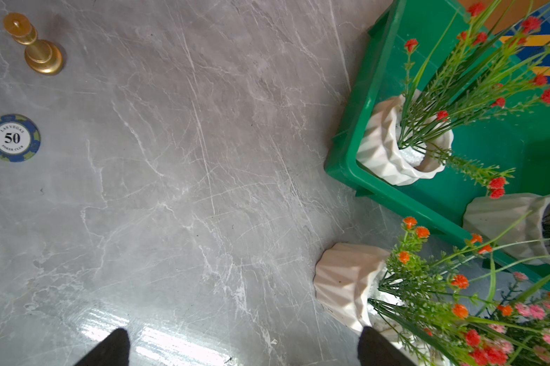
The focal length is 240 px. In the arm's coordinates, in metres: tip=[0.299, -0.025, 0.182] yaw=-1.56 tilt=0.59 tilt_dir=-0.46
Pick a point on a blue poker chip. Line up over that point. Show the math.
Blue poker chip: at (12, 133)
Going straight down, the gripper lands at: (201, 265)
Offset right in the image: about -0.169 m
Offset up in the image: about 0.120 m
Image right, in the arm's axes = (cos(yaw), sin(yaw)) = (cos(-1.56), sin(-1.56)) = (0.011, -1.000)
Image up, in the arm's axes = (-sin(yaw), cos(yaw)) = (1.000, 0.011)
Move = offset right * image right + offset up * image up = -0.169 * (0.011, -1.000) + 0.120 * (1.000, 0.011) = (0.118, 0.170) m
Target = tip + move = (0.299, -0.025) + (0.118, 0.170) = (0.417, 0.145) m
Distance to move = sqrt(0.118^2 + 0.170^2) = 0.207 m
Lined up to begin with (within 0.02 m)? 0.207 >= 0.02, so no
